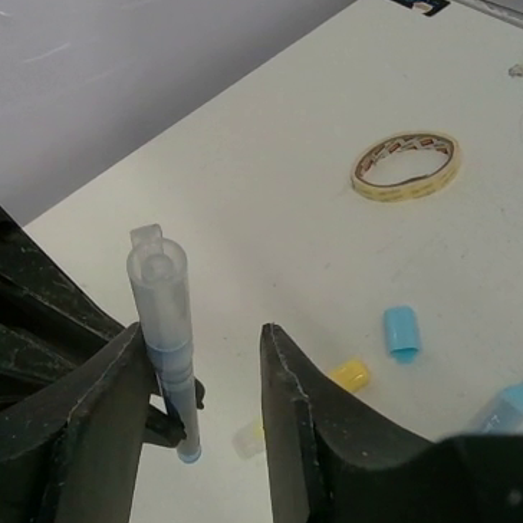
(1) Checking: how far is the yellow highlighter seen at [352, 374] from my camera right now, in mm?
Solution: 450 mm.
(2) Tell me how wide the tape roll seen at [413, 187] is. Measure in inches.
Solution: 4.0 in.
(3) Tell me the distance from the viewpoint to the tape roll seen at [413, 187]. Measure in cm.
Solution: 53.4 cm.
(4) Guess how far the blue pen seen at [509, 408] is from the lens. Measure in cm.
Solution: 39.8 cm.
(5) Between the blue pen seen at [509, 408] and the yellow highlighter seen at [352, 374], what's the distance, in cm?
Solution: 11.4 cm.
